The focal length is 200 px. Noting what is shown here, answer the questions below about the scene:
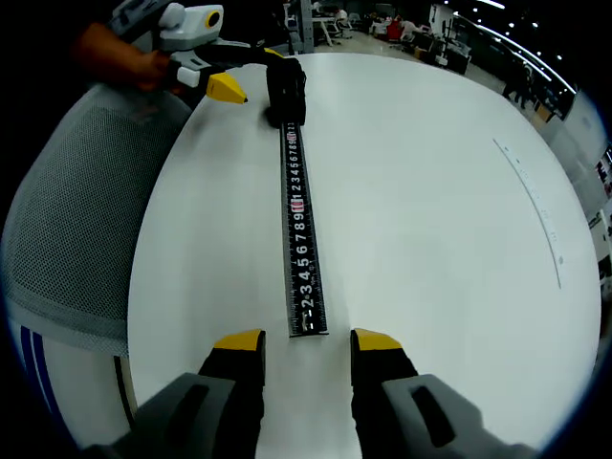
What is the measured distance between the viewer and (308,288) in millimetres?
136

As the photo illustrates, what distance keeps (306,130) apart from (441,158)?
0.583 feet

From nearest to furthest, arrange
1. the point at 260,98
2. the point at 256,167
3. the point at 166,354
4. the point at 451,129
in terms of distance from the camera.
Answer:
the point at 166,354, the point at 256,167, the point at 451,129, the point at 260,98

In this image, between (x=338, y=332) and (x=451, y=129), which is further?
(x=451, y=129)

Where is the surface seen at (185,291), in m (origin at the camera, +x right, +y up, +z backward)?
(-0.112, -0.049, -0.154)

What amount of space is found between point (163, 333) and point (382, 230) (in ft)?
0.73

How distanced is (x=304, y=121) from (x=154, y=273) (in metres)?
0.25

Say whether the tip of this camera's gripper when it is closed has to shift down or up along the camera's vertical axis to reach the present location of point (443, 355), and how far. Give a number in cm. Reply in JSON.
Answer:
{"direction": "down", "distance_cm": 3.5}

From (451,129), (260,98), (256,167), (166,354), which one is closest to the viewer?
(166,354)

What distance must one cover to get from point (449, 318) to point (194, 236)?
0.25m

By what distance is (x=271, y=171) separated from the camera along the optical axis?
0.668ft

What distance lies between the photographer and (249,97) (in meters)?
0.30

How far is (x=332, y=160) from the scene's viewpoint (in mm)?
206

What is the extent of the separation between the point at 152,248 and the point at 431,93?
56.0 cm

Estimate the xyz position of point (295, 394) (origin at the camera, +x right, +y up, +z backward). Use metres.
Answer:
(-0.011, -0.117, -0.116)

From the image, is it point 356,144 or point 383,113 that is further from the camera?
point 383,113

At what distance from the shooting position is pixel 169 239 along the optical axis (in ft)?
0.58

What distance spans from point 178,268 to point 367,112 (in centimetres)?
31.2

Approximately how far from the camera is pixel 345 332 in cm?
13.5

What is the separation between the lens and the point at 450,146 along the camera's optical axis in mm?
216

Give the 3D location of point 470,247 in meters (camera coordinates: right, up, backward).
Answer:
(0.160, -0.010, -0.154)

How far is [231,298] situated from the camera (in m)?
0.15

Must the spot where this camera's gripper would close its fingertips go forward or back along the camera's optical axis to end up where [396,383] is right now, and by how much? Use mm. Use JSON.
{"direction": "back", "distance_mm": 72}

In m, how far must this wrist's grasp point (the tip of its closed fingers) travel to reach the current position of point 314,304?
0.02

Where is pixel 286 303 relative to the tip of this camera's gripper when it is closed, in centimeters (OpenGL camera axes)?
(-2.2, 1.1, -2.2)

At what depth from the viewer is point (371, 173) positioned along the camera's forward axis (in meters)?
0.20

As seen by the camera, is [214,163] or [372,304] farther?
[214,163]
